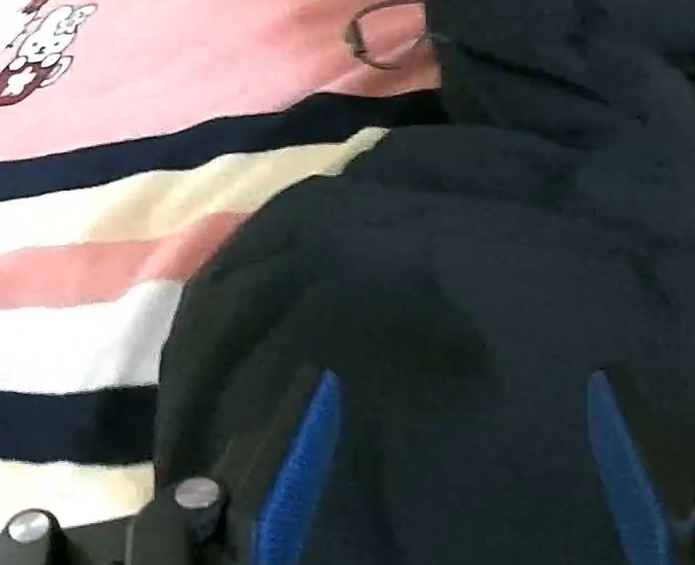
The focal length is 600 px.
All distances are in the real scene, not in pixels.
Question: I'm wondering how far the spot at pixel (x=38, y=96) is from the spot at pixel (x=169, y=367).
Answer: I'd say 34 cm.

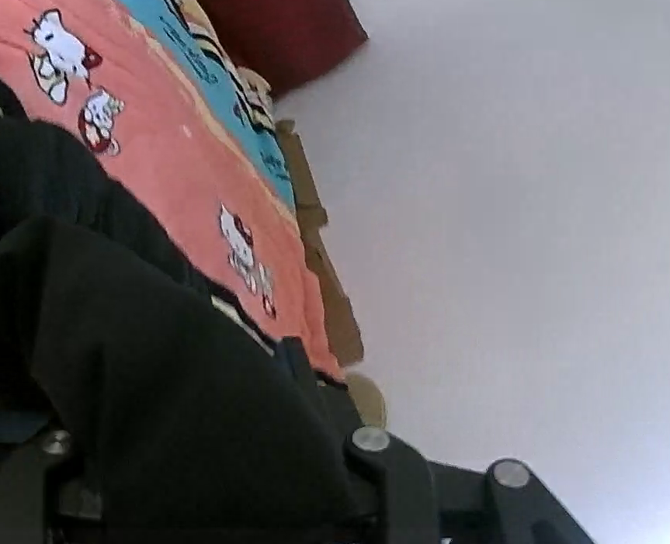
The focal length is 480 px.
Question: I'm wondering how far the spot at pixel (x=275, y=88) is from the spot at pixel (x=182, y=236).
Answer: I'd say 129 cm.

